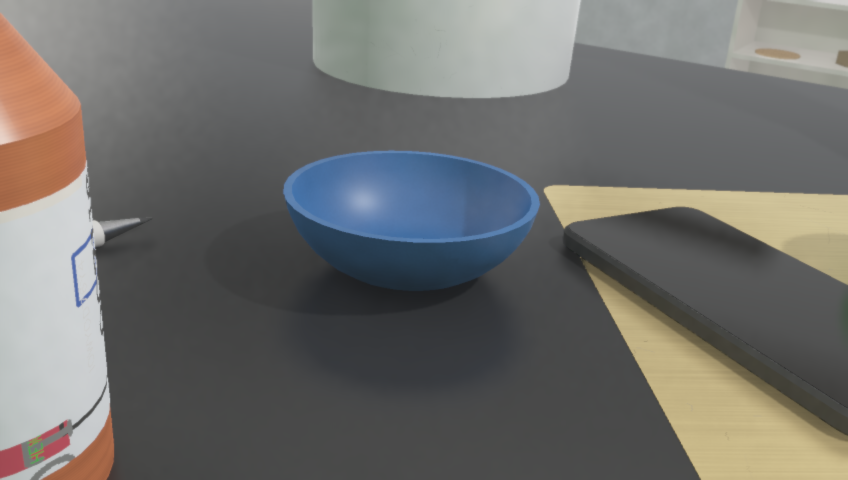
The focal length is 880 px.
Operator: Of the bowl at 410,211 and the surface at 56,353, is the latter farther from the camera? Answer in JSON.
Robot: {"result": false}
Operator: How far is the bowl at 410,211 to the surface at 80,186? I need it in centimeters. Answer in JSON.
Robot: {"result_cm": 19.1}
Operator: Compute the depth of the surface at 15,151 in camera coordinates. I need it in centimeters. Answer in JSON.
Robot: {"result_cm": 16.8}
Operator: For the surface at 703,202 and the surface at 707,233, how much farther from the camera is the first? I need it in centimeters. Answer in JSON.
Robot: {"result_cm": 5.8}
Operator: If I'm looking through this camera, how far away is the surface at 80,186? I need it in centimeters. Answer in JSON.
Robot: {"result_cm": 19.0}
Operator: The surface at 18,323 — depth? I need it in centimeters. Answer in JSON.
Robot: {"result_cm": 17.9}
